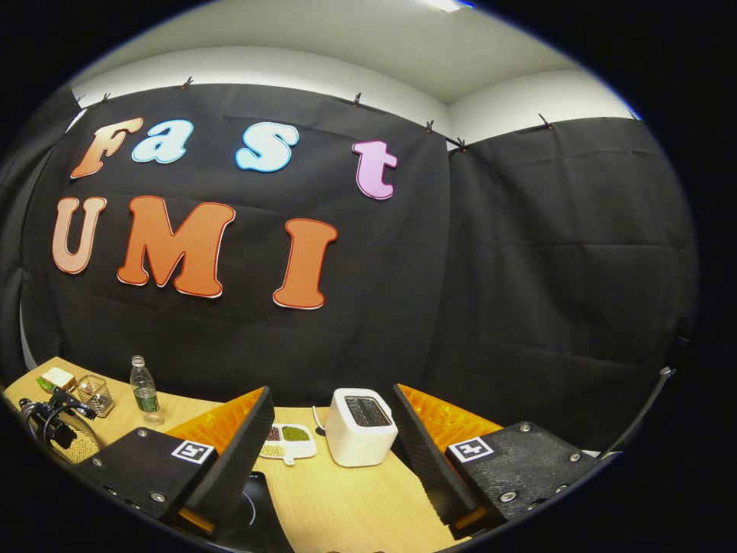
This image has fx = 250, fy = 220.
the surface at (338, 394) z distance from camera (inches): 19.5
larger camera distance the surface at (495, 180) or the surface at (265, 120): surface at (495, 180)
the surface at (185, 134) camera distance (inches): 17.2
